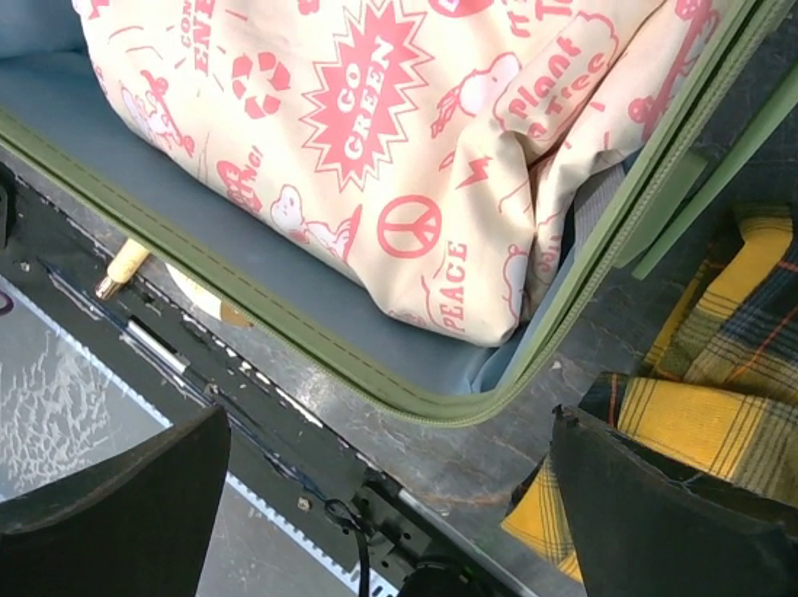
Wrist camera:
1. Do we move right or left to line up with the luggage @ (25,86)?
Hmm, left.
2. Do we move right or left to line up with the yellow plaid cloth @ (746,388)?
Hmm, right.
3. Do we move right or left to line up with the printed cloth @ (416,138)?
Hmm, right.
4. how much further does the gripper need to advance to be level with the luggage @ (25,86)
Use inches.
Still 10.3 in.
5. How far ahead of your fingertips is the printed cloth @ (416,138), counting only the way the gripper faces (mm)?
It's 142 mm.
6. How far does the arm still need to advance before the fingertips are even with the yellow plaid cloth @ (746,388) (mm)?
Roughly 70 mm ahead of the tips.
